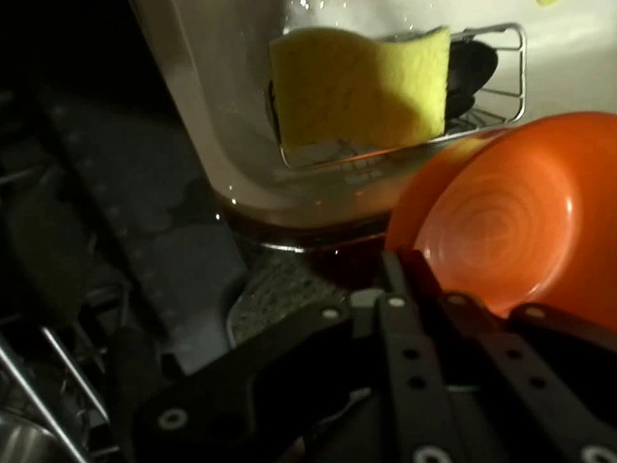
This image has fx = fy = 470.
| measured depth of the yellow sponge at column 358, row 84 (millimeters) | 301 |
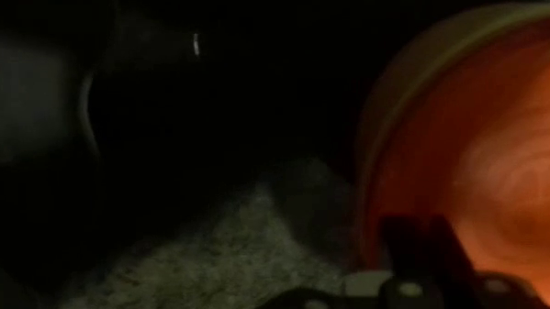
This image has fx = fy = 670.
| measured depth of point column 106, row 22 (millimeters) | 197 |
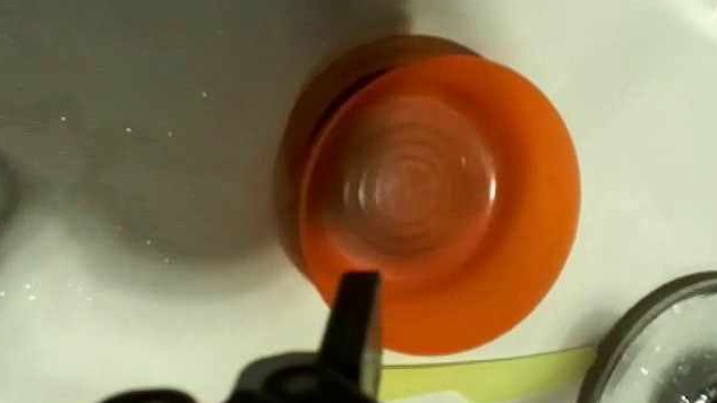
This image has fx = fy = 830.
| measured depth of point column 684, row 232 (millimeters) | 411 |
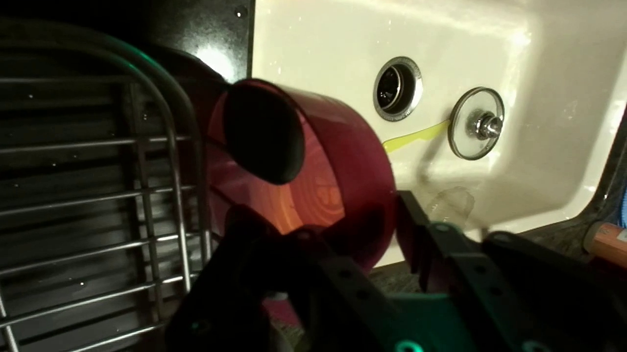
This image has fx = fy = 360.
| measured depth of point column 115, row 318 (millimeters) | 232 |
